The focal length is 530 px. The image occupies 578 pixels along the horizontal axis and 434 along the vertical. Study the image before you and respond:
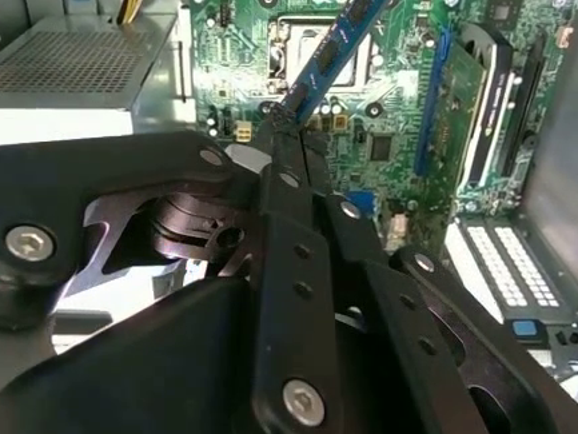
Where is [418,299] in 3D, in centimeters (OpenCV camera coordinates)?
(2.3, 1.5, 10.0)

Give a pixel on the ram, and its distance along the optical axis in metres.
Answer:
(363, 4), 0.167 metres

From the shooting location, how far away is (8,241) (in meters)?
0.069

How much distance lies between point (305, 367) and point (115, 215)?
0.045 meters

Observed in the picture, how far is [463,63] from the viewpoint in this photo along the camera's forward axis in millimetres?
305

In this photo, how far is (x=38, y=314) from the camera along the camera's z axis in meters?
0.071

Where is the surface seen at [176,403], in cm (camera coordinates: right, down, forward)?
(-1.4, 2.2, 6.4)

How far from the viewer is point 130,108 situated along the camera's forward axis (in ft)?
0.691

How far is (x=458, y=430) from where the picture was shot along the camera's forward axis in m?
0.073

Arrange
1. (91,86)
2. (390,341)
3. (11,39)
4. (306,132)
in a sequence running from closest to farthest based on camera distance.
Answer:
1. (390,341)
2. (306,132)
3. (91,86)
4. (11,39)

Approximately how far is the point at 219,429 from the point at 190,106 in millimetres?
322

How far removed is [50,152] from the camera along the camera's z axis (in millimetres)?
88

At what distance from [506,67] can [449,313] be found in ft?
0.704

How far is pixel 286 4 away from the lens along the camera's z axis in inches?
12.66

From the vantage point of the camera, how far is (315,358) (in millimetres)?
73

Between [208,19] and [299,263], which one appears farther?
[208,19]

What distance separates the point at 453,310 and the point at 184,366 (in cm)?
6.1

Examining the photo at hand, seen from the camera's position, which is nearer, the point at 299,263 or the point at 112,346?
the point at 112,346
